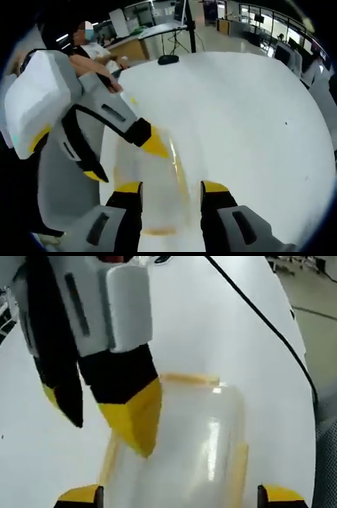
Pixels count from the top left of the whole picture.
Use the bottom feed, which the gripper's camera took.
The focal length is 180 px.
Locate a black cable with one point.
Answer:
[256,309]

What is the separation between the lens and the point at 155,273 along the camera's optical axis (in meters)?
0.530

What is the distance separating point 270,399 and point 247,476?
0.109 m

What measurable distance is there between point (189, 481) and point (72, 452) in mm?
183

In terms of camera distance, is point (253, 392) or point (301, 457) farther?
point (253, 392)

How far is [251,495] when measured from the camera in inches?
6.36

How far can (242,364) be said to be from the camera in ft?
0.864

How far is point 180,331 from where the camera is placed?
332 mm

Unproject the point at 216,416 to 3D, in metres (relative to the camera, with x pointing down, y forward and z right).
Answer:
(0.043, 0.226, 0.061)

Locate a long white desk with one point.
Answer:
(30, 452)

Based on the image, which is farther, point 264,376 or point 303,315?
point 303,315

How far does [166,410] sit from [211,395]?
2.55 inches

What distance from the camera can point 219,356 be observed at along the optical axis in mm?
279

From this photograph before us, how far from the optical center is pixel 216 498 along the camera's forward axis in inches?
6.64

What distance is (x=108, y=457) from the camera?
225mm

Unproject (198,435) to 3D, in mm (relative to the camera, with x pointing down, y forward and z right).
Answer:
(66, 216, 36)

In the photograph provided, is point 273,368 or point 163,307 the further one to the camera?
point 163,307

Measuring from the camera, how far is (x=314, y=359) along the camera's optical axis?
1099 millimetres

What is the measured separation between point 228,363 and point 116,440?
0.654 ft
